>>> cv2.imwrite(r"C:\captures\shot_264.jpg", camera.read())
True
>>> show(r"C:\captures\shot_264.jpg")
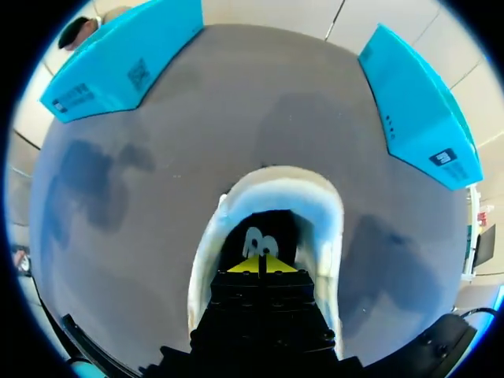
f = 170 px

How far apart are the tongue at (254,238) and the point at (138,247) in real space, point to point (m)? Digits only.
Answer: 0.143
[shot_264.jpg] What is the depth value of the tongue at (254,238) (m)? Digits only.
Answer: 0.118
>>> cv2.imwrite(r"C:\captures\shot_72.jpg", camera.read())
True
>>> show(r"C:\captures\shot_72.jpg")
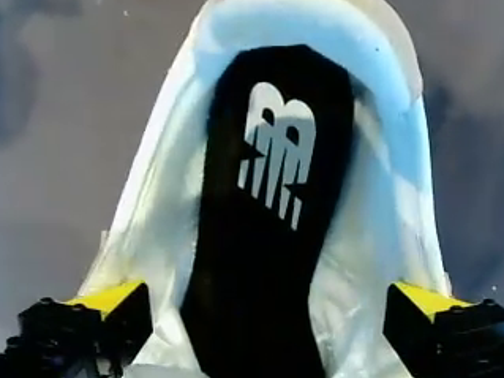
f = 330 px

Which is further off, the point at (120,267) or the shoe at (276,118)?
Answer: shoe at (276,118)
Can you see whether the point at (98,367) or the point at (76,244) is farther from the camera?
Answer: point at (76,244)
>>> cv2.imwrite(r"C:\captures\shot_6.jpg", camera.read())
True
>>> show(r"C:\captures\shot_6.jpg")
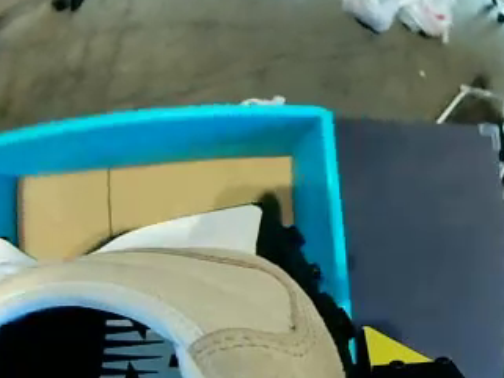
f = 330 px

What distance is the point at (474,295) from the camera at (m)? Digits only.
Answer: 0.367
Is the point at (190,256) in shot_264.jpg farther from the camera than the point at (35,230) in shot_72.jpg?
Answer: no
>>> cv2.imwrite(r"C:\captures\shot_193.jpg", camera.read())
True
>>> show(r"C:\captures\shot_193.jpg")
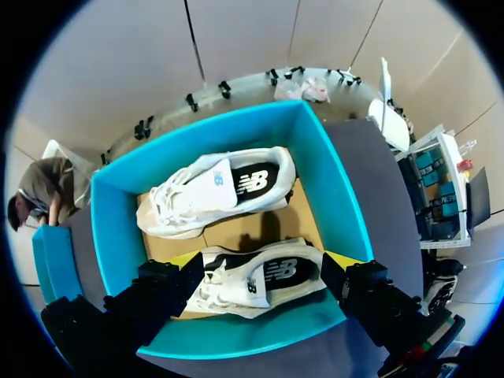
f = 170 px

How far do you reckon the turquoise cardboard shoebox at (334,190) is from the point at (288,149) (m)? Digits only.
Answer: 0.150
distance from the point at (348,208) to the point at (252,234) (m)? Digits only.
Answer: 0.175
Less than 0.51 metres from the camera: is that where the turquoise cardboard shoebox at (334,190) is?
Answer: yes
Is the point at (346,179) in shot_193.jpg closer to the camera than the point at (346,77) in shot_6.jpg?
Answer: yes
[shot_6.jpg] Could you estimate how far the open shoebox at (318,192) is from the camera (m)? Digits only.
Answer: 0.260
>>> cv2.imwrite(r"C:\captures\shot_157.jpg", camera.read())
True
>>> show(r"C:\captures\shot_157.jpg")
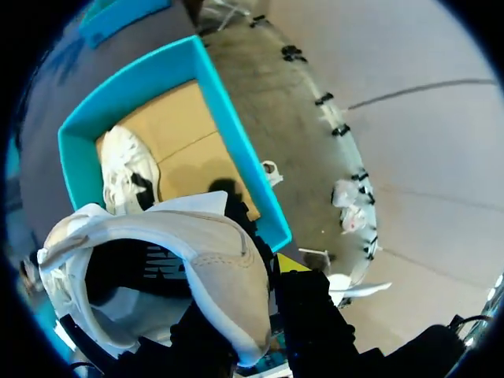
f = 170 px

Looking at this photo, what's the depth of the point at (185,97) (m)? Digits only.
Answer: 0.284
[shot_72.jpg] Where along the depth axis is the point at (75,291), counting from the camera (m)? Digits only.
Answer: 0.210
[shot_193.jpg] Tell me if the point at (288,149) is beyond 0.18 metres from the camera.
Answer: yes
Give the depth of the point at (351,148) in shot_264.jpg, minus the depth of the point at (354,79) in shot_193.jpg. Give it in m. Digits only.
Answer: -1.281
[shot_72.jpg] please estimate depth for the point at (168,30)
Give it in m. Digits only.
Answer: 0.165
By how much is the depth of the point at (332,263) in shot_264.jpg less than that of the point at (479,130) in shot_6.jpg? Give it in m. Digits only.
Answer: 0.322
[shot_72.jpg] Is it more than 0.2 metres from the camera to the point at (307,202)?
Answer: no
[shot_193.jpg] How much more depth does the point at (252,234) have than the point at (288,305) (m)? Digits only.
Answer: 0.064
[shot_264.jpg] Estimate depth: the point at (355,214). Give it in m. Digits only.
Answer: 0.181
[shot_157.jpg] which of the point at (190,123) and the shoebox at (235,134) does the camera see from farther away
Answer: point at (190,123)
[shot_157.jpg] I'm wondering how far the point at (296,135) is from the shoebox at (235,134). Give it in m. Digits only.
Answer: 1.127
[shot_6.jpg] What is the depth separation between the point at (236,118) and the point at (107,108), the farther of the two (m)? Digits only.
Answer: 0.932
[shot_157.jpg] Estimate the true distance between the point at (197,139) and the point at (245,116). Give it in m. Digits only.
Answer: 0.906
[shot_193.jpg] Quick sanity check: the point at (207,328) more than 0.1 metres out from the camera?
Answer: yes
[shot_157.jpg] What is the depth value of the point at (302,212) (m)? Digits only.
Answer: 1.338
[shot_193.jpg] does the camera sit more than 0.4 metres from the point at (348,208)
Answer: no
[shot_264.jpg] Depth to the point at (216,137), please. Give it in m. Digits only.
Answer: 0.179
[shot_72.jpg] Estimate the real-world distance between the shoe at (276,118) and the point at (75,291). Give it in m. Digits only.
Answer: 0.191
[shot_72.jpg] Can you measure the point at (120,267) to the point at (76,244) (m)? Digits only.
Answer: 0.122
